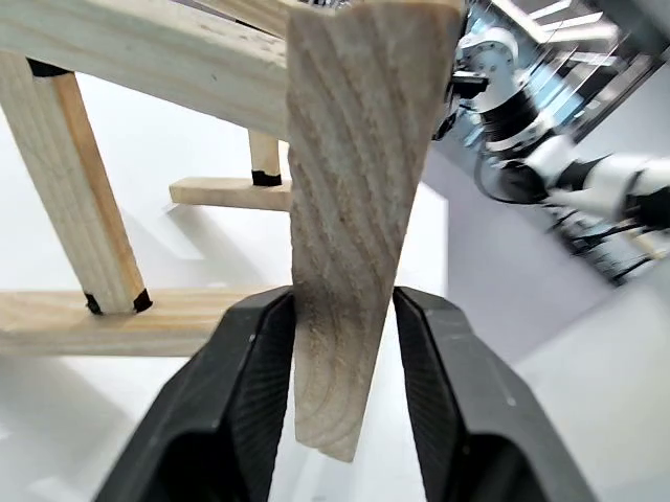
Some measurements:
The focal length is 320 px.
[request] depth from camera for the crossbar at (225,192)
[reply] 32 centimetres
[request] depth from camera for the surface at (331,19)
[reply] 6 centimetres
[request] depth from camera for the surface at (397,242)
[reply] 8 centimetres
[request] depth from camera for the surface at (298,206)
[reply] 8 centimetres
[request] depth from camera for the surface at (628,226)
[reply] 34 centimetres
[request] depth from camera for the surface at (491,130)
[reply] 40 centimetres
